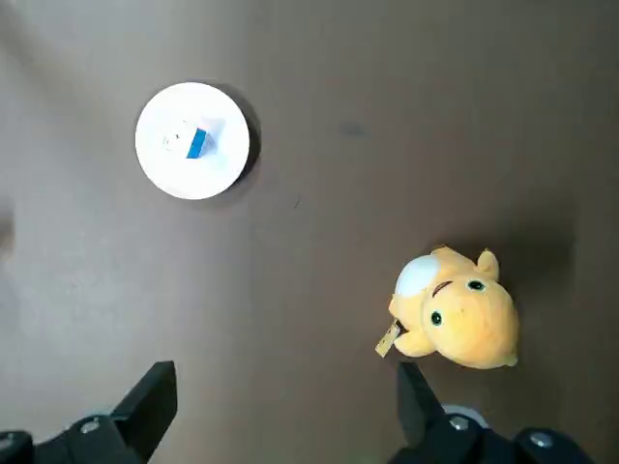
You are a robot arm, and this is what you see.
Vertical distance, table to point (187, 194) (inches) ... 0.6
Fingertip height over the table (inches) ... 18.7
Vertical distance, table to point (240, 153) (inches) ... 0.6
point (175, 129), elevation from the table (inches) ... 2.0
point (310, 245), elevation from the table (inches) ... 0.0
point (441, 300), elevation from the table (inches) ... 7.6
